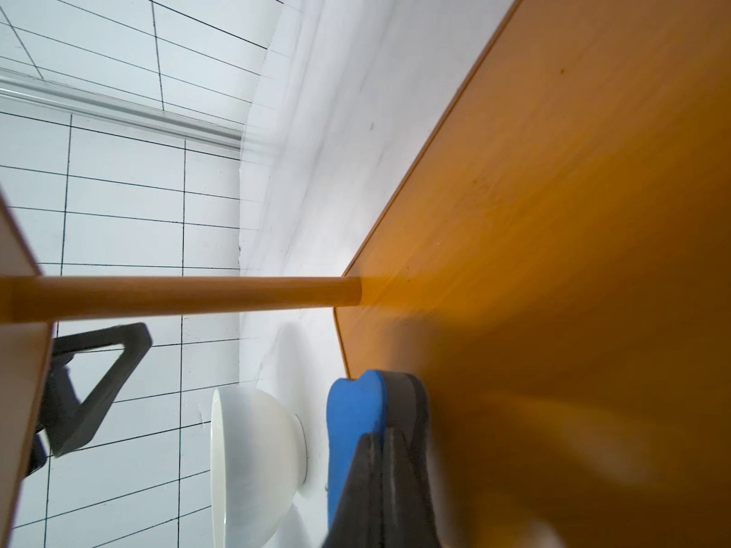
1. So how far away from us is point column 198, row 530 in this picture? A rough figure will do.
Point column 198, row 530 sits about 0.58 metres away.
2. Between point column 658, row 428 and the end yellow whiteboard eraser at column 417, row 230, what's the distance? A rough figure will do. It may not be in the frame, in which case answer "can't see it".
can't see it
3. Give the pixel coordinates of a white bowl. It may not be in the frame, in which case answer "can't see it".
column 253, row 450
